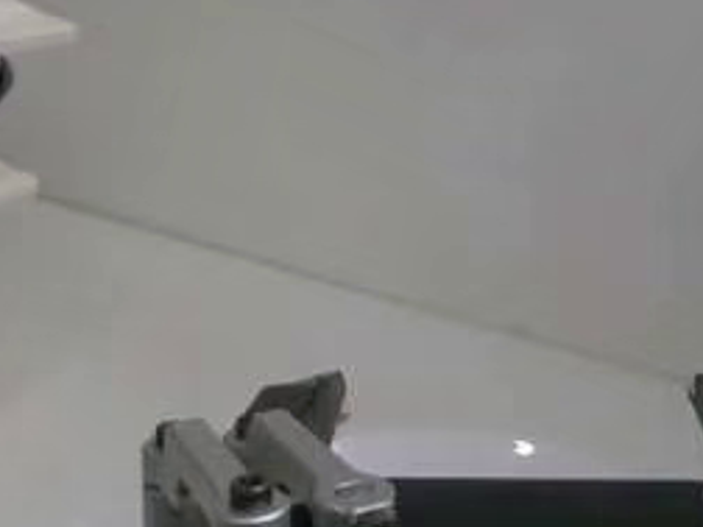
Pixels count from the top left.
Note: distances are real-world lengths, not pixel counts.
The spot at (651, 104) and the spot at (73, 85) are 39.8 centimetres apart.
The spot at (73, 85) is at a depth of 66.4 centimetres.
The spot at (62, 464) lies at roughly 42.8 centimetres from the camera.
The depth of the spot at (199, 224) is 66.5 centimetres.
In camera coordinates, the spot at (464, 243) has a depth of 59.9 centimetres.
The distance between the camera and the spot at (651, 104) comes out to 52.6 centimetres.
